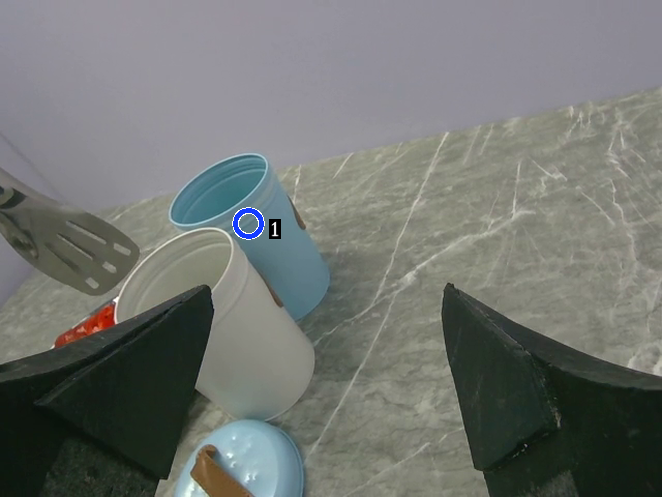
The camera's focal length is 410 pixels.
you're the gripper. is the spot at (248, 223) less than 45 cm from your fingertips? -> Yep.
